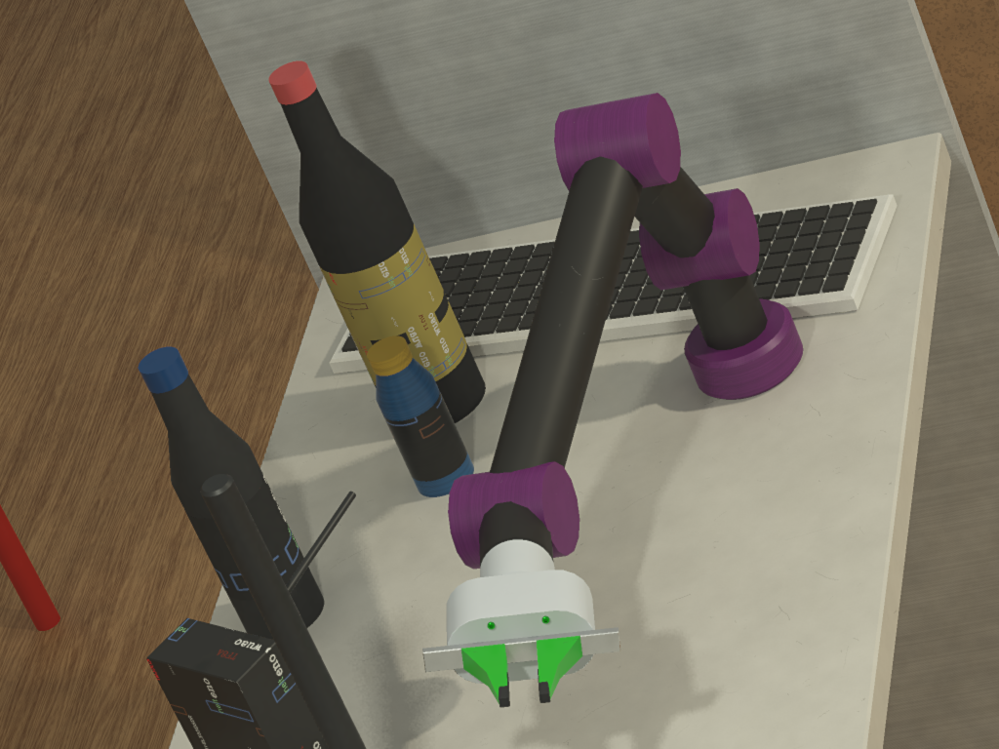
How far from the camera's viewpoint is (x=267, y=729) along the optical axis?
258.4 cm

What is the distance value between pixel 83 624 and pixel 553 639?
5.997 feet

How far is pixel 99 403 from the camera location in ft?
15.278

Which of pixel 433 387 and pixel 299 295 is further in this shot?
pixel 299 295

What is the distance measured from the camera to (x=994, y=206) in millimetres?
4093

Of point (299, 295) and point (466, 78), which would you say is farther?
point (299, 295)

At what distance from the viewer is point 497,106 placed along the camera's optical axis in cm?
317.4

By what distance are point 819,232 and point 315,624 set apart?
487mm

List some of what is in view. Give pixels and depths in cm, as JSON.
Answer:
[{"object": "bottle", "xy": [229, 454], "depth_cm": 281.9}]

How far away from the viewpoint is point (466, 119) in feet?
10.450

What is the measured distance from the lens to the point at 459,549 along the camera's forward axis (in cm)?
267.5

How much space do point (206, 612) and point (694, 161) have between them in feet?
3.999

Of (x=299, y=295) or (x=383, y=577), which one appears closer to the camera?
(x=383, y=577)

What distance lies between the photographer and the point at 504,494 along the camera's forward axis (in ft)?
8.728

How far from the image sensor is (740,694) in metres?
2.650

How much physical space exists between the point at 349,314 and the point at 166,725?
1187mm

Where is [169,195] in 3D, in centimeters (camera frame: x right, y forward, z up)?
(-40.4, 500.5, 21.9)

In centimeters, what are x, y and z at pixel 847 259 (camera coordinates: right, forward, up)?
(25.4, 299.4, 8.4)
